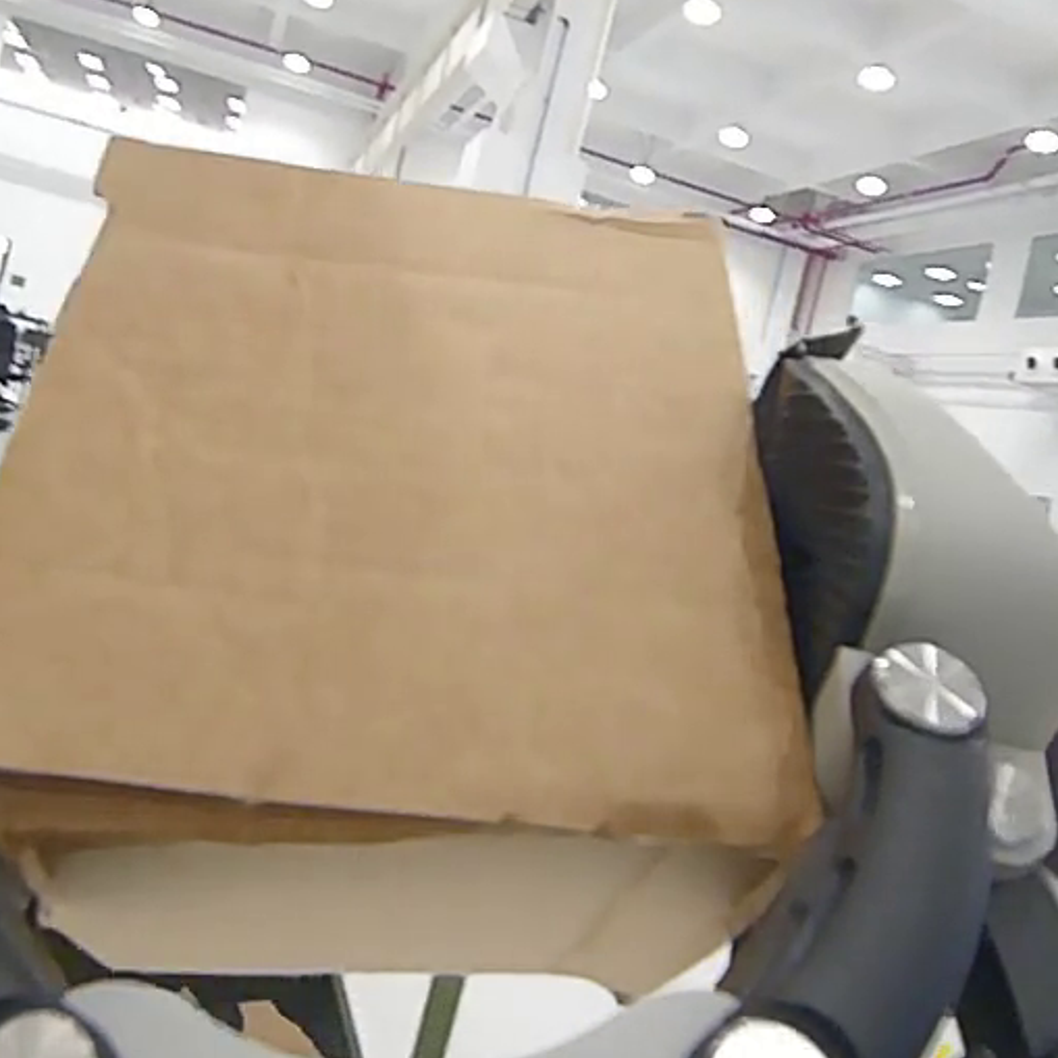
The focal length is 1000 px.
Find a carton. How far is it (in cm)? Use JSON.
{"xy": [364, 622], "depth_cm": 8.9}
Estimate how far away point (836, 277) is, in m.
8.232
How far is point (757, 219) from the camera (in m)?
8.143
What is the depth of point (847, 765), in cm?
8.4
